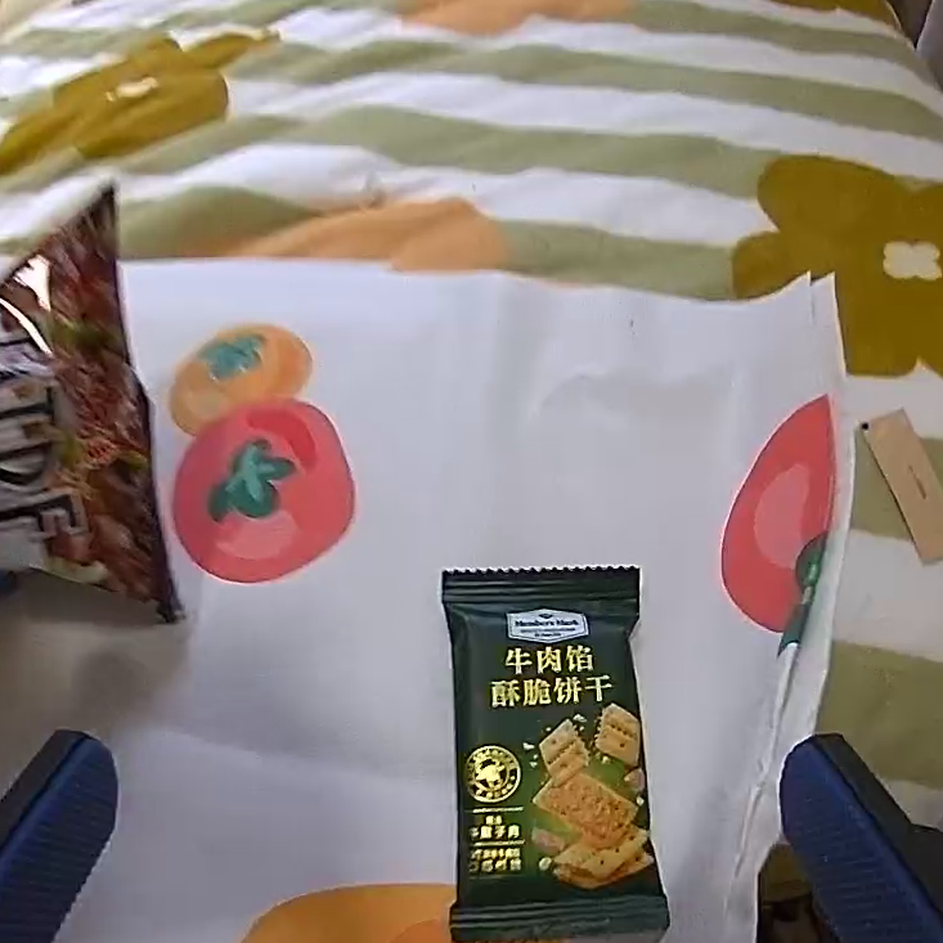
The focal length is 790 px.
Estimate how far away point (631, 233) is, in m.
0.526
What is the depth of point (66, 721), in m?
0.202
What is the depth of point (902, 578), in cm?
39.4
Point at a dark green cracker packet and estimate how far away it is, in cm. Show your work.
Pixel: (552, 780)
Edge pixels: (455, 757), (643, 751)
Size in the image = √((643 − 455)² + (757 − 751)²) = 188 px
Real size ≈ 4.7 cm
Depth = focal length × real size ÷ size in the image = 790 × 4.7 ÷ 188 = 19.8 cm
